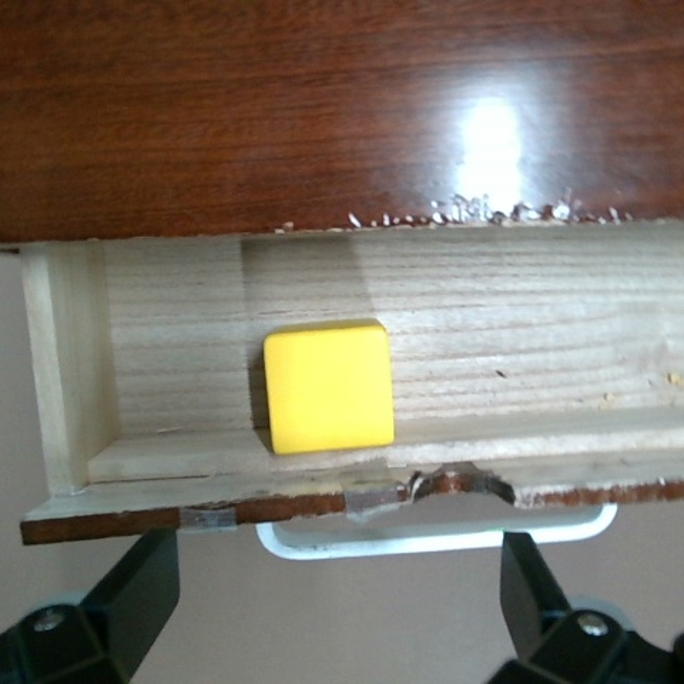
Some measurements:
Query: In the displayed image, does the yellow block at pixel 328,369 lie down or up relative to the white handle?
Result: up
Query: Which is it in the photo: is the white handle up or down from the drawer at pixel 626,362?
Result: down
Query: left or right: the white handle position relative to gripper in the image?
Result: right
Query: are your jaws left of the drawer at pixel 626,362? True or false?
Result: true
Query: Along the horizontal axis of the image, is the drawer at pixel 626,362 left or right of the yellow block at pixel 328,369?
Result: right
